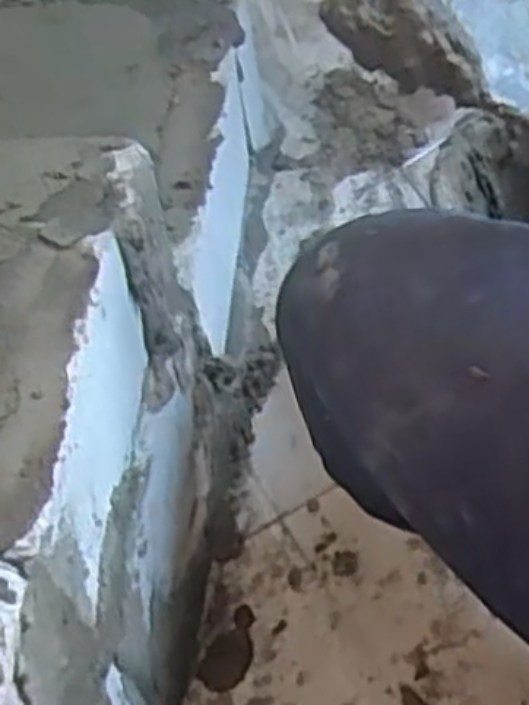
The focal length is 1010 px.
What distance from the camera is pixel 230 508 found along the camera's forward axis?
30.38 inches

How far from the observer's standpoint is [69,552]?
0.463 metres

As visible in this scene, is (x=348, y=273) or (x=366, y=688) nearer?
(x=348, y=273)

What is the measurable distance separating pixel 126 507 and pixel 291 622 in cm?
21.7

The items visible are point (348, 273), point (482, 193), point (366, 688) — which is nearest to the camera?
point (348, 273)

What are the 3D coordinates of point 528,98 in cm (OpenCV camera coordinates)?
(13.1, -12.6, 49.3)

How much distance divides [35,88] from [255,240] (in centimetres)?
23.2

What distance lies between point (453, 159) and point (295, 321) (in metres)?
0.239

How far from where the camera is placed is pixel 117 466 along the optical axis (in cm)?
54.0

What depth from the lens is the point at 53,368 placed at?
0.476m

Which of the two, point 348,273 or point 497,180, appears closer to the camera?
point 348,273

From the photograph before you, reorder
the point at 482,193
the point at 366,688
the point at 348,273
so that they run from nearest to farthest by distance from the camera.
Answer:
1. the point at 348,273
2. the point at 366,688
3. the point at 482,193

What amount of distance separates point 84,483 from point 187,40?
495 millimetres

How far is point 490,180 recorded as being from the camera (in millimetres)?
794

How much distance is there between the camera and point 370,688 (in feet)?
2.257

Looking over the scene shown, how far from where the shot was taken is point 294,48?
1.068 metres

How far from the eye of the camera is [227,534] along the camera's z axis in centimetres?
75.9

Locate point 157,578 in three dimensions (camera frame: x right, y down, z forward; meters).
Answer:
(-0.065, 0.137, 0.622)

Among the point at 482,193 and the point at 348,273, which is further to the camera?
the point at 482,193

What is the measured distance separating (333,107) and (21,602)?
2.364 ft

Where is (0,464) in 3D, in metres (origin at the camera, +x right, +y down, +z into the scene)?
(-0.115, 0.049, 0.450)

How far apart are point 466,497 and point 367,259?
5.53 inches

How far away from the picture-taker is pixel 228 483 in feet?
2.565
